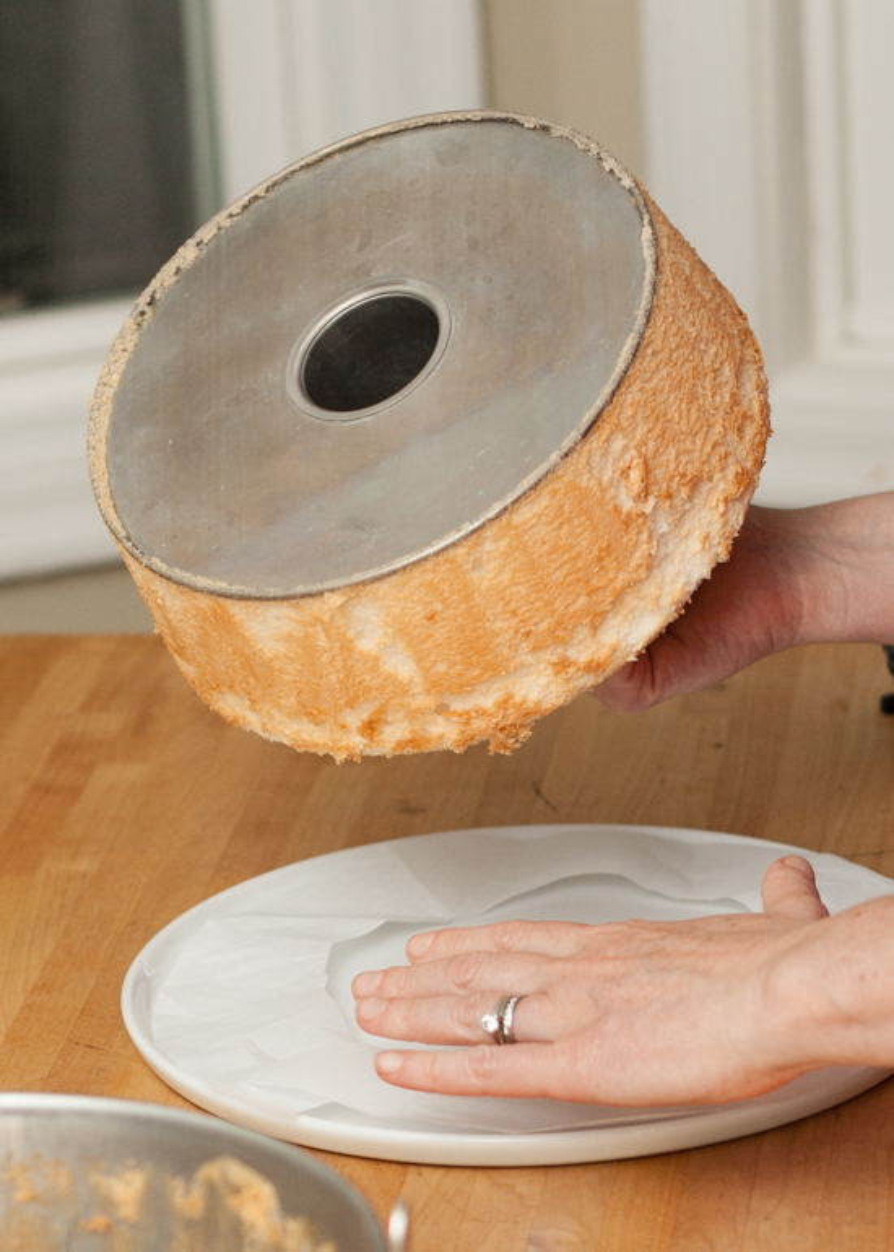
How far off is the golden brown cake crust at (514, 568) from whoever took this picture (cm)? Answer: It's about 80.7 centimeters away.
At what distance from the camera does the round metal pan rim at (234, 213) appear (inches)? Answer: It's roughly 36.7 inches from the lens.
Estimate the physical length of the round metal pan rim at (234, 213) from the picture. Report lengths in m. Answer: That's around 0.237 meters.
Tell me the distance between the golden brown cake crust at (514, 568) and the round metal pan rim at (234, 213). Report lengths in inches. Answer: Around 8.5 inches, point to point.
